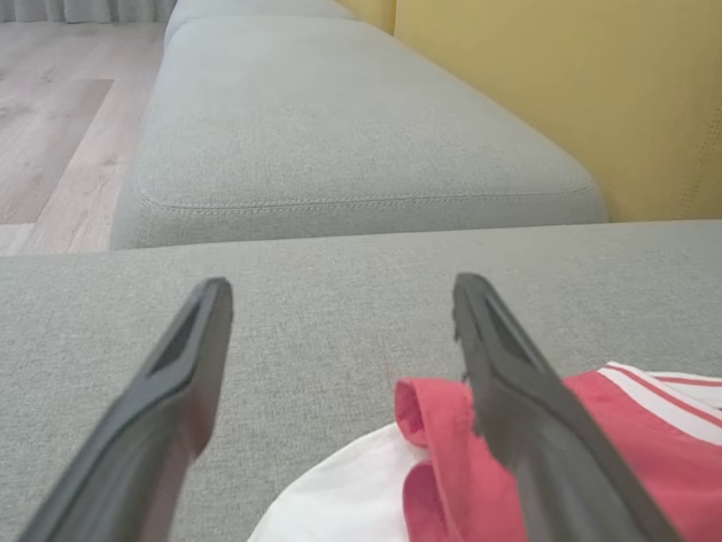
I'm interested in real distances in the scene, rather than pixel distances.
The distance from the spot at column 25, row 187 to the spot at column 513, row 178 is 1175 mm.
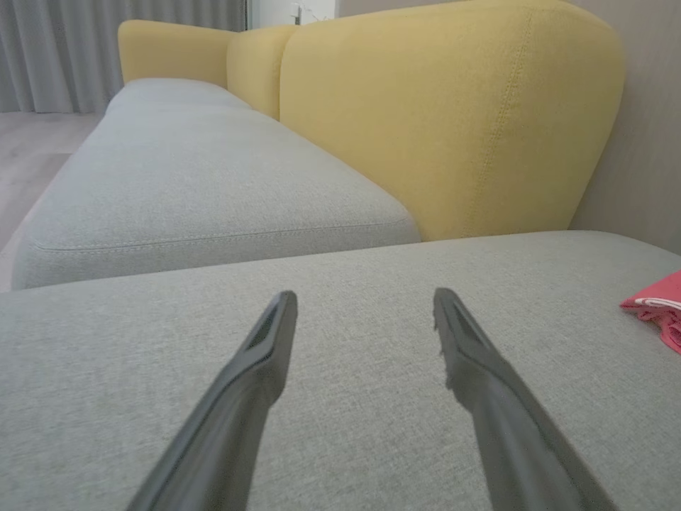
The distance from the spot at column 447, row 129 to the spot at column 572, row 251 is 285 mm.
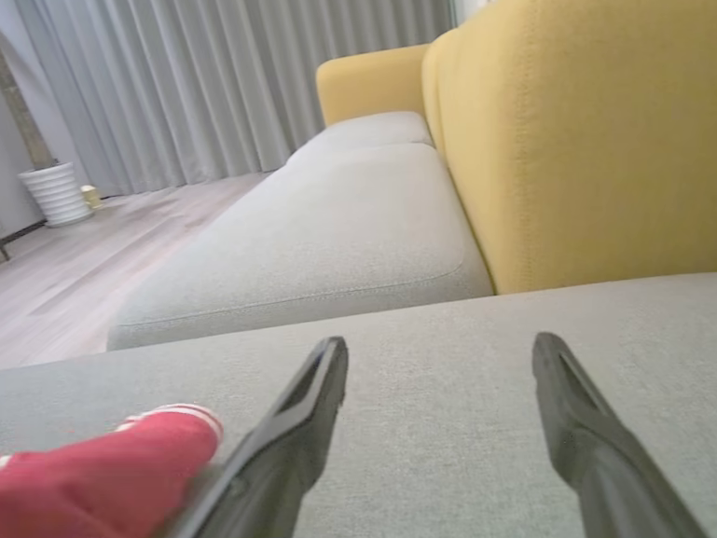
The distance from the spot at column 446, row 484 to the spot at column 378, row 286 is 399 mm.
